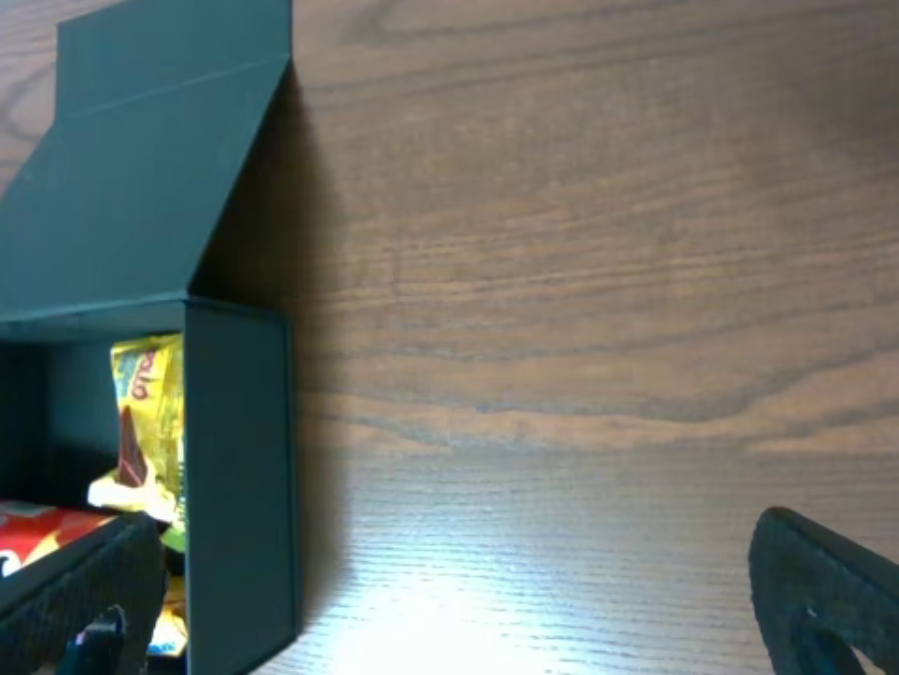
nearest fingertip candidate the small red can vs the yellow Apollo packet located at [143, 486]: yellow Apollo packet
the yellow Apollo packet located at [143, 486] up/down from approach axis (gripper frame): down 0.140 m
